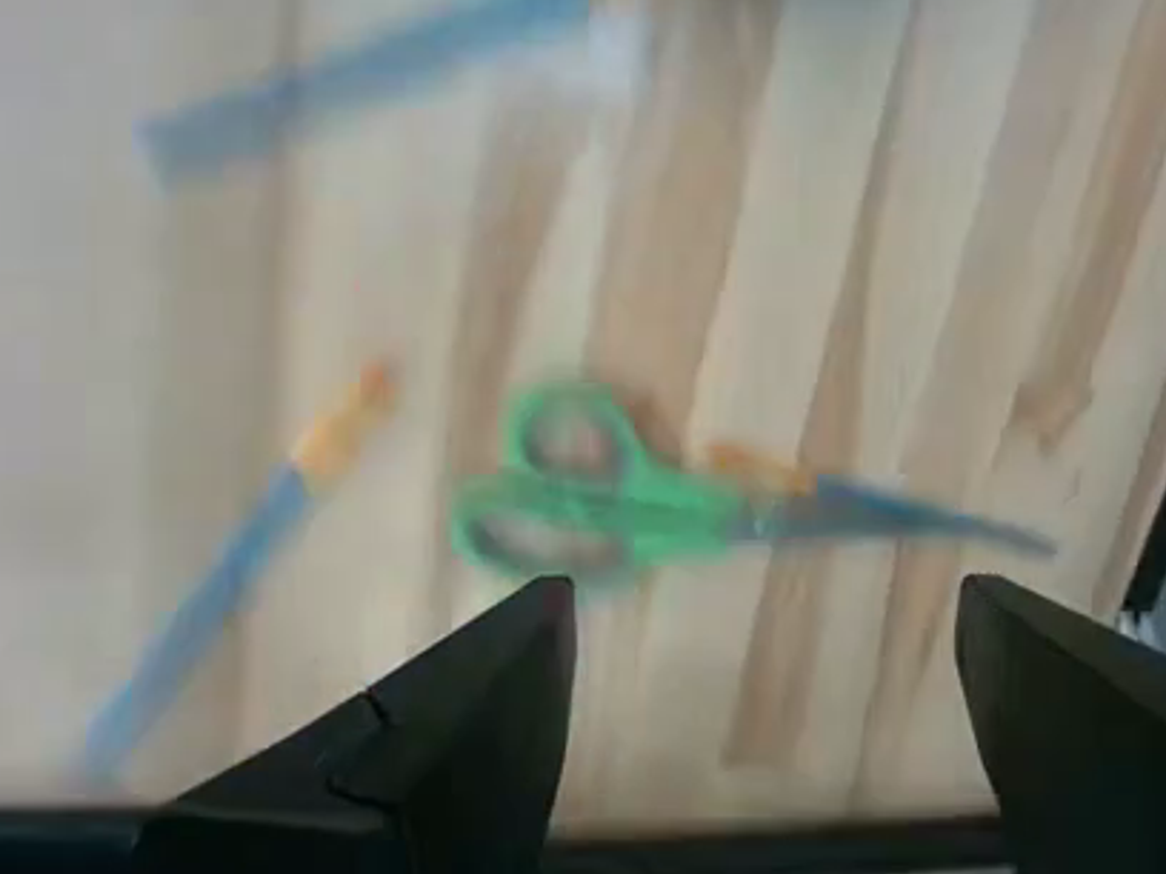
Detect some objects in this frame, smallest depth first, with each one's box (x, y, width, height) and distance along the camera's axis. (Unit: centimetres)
1. blue and orange pen: [83, 366, 311, 414]; 29.6 cm
2. green scissors: [452, 383, 603, 200]; 32.4 cm

